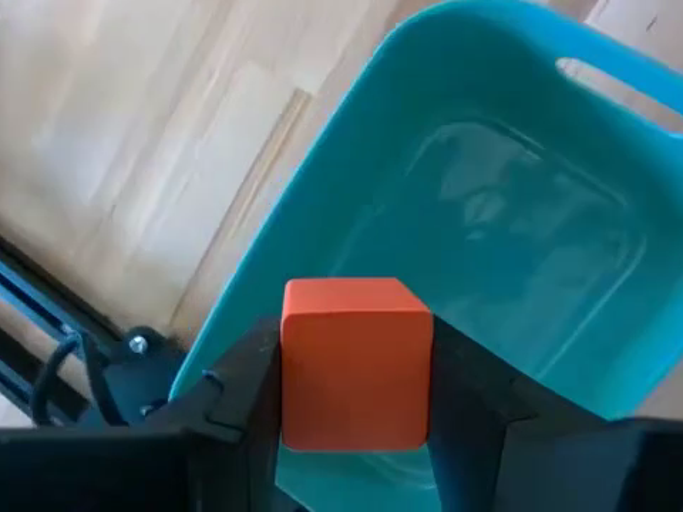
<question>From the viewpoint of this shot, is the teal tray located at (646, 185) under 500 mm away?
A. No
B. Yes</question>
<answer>B</answer>
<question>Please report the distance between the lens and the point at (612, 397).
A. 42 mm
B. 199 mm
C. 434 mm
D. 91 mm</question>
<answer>B</answer>
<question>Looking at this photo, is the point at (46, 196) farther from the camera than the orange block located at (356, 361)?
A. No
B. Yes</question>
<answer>B</answer>
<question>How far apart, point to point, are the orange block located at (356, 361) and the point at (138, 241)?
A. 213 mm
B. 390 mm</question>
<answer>A</answer>
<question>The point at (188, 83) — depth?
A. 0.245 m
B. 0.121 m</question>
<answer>A</answer>
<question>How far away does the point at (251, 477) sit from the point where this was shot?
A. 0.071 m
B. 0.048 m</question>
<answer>A</answer>
